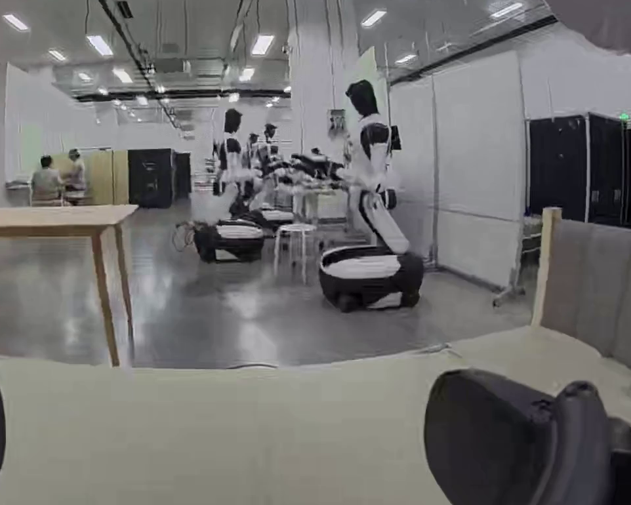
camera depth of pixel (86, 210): 178.0 centimetres
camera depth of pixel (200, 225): 361.6 centimetres
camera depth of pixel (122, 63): 682.7 centimetres
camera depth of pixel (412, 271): 253.0 centimetres
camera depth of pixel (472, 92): 273.4 centimetres
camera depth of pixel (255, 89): 806.3 centimetres
